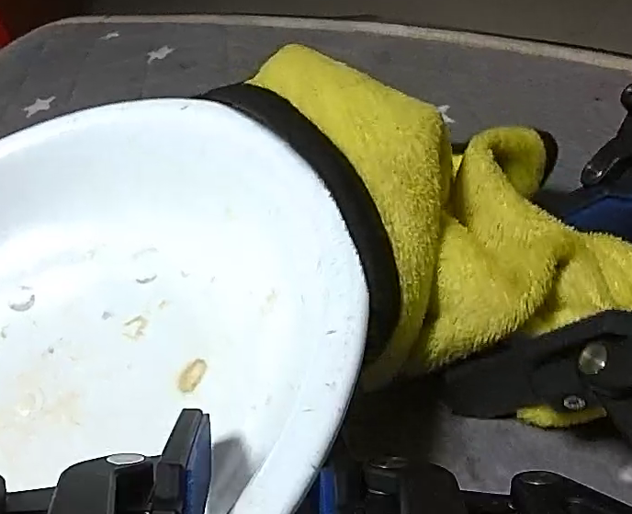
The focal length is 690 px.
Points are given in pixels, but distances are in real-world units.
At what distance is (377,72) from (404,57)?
0.061 ft

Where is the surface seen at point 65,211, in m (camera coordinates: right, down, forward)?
(-0.081, -0.015, 0.212)

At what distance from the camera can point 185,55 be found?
408 mm

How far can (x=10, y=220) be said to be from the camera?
213 mm

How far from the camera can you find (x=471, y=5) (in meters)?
2.27

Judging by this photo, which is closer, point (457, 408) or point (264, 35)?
point (457, 408)

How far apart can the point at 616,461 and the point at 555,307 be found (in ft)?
0.13

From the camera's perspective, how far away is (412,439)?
0.542 feet

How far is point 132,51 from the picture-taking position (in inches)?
17.27

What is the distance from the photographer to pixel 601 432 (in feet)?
0.50

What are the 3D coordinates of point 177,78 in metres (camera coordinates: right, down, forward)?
(-0.079, -0.103, 0.382)

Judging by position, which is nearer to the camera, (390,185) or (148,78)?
(390,185)

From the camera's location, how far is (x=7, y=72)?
19.09 inches

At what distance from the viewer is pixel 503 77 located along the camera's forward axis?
0.30m

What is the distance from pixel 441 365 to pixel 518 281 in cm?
2.8

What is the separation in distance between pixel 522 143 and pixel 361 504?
0.424 feet

